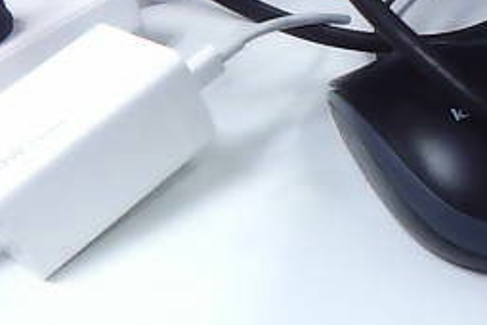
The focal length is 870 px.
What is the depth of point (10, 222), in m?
0.228
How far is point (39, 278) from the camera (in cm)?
24.5
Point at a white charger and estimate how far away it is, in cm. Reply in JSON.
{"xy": [73, 144], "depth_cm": 23.4}
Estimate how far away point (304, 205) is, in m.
0.264
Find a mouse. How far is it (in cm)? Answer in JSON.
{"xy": [474, 153], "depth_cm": 22.3}
